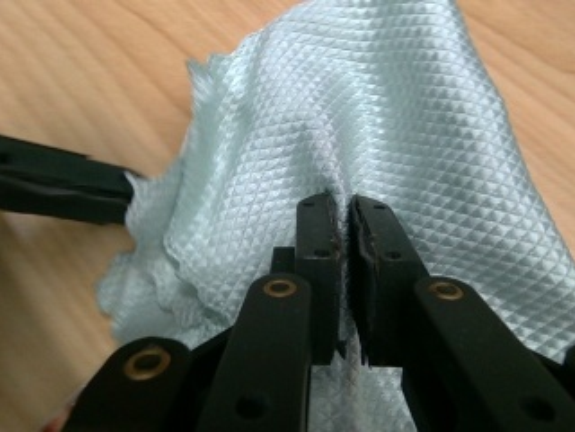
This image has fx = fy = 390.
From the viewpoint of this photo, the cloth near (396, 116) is 10.3 cm away.
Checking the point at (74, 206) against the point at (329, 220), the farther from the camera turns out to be the point at (74, 206).
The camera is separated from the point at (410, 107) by 10.1 cm.
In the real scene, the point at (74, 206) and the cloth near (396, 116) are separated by 9.0 cm, point to point.
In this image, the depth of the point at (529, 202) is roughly 8.7 cm.
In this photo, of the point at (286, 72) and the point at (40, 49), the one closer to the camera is the point at (286, 72).
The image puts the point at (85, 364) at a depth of 11.7 cm.
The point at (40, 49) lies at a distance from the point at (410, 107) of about 13.2 cm.
